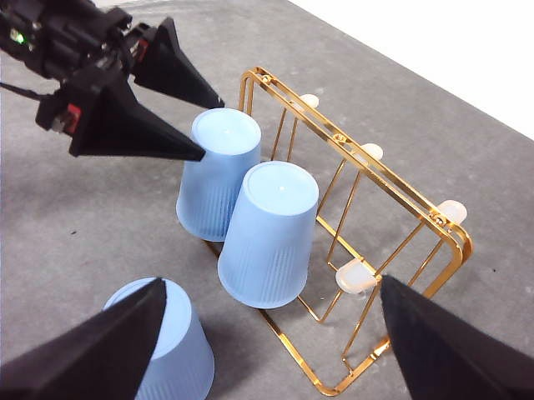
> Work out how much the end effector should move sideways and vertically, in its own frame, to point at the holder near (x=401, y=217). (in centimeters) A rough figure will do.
Move 16 cm right and 12 cm down.
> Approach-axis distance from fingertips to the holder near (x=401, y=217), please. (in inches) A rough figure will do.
13 in ahead.
